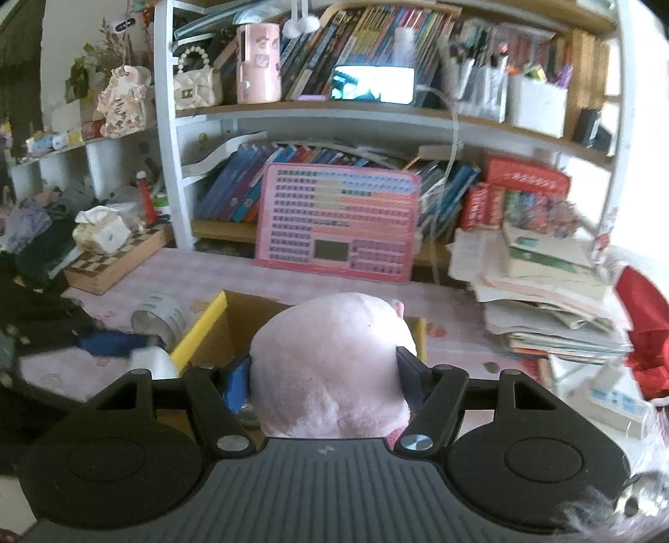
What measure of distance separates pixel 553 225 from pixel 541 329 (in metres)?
0.277

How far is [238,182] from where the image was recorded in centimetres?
69.0

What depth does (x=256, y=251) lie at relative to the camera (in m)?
0.642

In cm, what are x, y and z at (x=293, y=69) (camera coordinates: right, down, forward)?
(-6.3, -42.8, 53.2)

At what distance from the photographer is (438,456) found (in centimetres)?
5.1

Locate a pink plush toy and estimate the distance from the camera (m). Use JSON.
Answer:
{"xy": [330, 363], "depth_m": 0.108}

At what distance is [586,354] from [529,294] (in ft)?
0.511

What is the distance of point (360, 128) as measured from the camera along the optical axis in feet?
2.276

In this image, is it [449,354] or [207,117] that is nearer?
[449,354]

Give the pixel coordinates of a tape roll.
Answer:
(160,318)

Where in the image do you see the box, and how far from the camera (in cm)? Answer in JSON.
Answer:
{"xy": [201, 330], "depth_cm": 32.0}

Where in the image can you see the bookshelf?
(292, 113)

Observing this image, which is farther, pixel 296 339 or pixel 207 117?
pixel 207 117

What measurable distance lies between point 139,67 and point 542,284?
0.936m

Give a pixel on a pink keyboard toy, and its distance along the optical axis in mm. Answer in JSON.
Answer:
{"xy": [338, 221], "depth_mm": 601}

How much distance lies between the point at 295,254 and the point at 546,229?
52.9 centimetres

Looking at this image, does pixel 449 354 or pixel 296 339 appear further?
pixel 449 354

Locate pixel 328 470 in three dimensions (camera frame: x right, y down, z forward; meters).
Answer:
(0.001, 0.034, 0.047)

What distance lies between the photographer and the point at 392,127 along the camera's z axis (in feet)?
2.190

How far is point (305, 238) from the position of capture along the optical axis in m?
0.618

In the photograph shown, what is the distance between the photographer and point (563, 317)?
14.57 inches

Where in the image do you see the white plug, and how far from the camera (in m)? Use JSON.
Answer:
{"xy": [152, 363], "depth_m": 0.157}

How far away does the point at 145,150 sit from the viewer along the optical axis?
0.922 m
